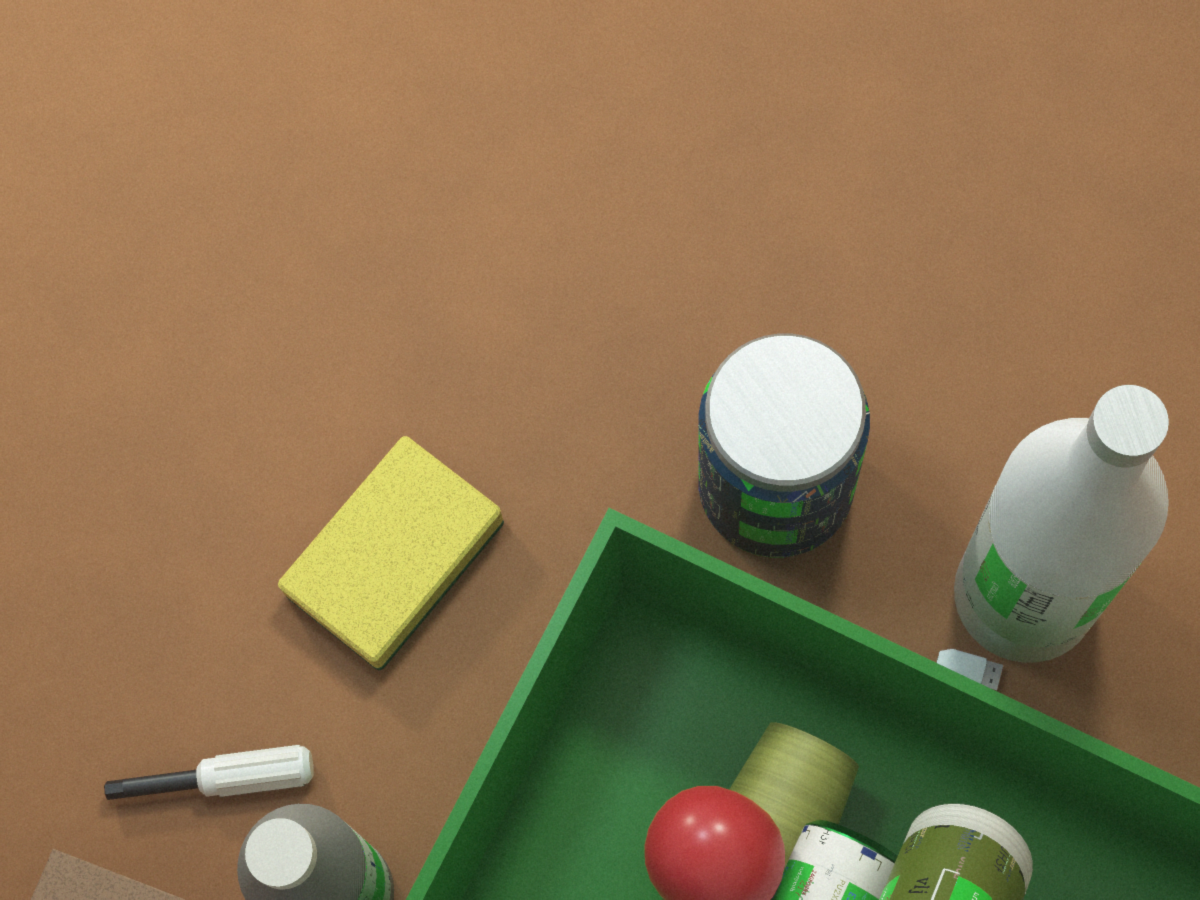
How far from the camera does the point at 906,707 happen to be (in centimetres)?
114.6

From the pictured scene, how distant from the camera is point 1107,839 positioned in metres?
1.150

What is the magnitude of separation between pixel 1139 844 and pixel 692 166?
44.5 cm

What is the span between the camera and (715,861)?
1.025 m

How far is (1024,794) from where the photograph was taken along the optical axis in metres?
1.158

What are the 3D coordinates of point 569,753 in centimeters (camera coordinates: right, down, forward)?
(-1.6, 15.9, 117.4)

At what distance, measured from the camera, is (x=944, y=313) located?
124.0 centimetres

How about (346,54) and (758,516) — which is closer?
(758,516)

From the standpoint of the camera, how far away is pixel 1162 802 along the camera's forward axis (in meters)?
1.069

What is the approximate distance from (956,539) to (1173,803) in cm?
20.2

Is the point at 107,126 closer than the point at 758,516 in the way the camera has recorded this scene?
No

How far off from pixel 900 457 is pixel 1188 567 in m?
0.163

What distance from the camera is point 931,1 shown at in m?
1.297

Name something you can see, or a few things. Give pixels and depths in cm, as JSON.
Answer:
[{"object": "jar", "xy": [781, 444], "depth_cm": 108.1}, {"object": "bottle", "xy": [310, 859], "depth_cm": 99.2}]

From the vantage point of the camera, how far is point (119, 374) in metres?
1.249

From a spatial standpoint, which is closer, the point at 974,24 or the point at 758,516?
the point at 758,516

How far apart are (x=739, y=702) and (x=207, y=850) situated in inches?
11.38

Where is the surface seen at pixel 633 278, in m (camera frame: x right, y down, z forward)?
(0.019, -0.096, 1.254)
